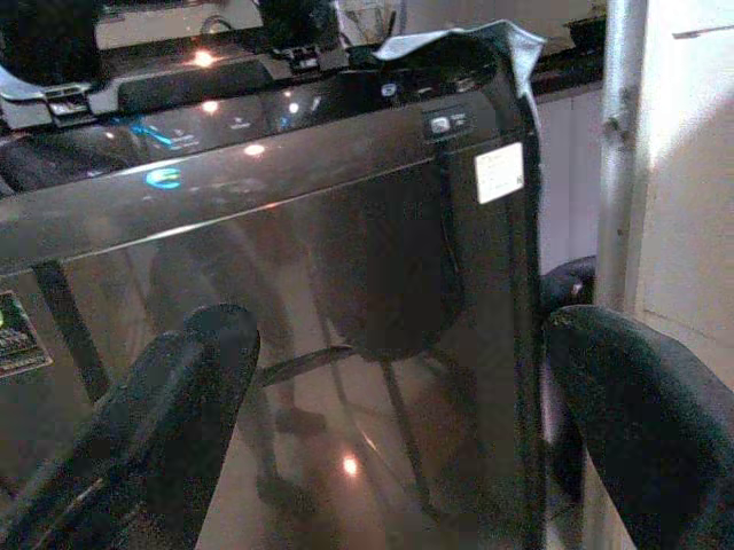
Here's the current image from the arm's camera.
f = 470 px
How far does point x=484, y=84 lie from the point of view of this shot? Tell me briefly.
=> Estimated at 440 millimetres.
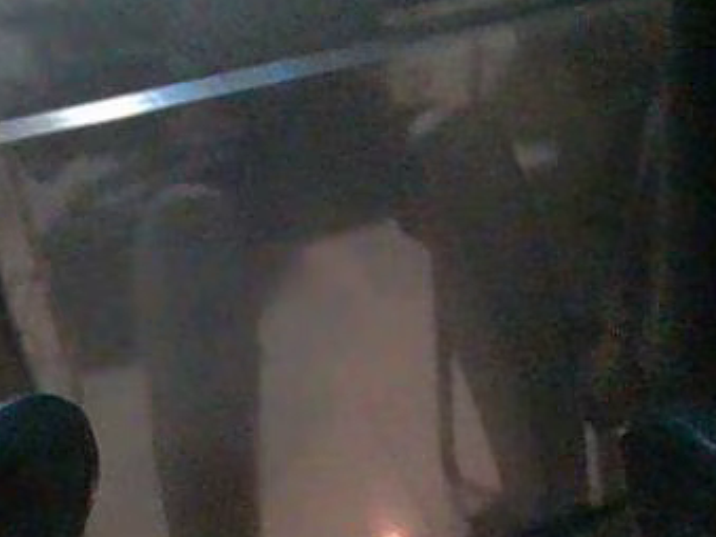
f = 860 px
How far does point x=26, y=419 lie from the point of view of this shot? Tell me briefly.
=> Estimated at 85 millimetres.
